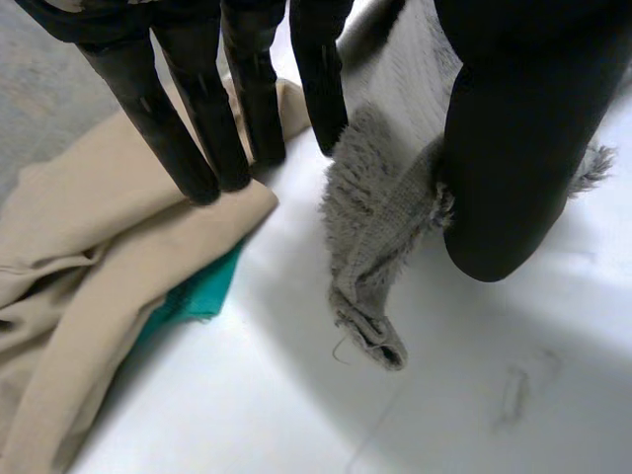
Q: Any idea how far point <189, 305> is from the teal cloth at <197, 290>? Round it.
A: 1 cm
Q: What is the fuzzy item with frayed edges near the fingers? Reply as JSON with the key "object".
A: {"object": "grey towel or cloth"}
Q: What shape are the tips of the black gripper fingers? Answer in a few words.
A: Rounded, blunt ends
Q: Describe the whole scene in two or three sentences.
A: Black gripper fingers reach in from the top over a white surface, close to a fuzzy grey piece of fabric. To the left lies a rumpled tan cloth with a bit of teal fabric showing from under it. A grey floor is visible in the upper left corner.
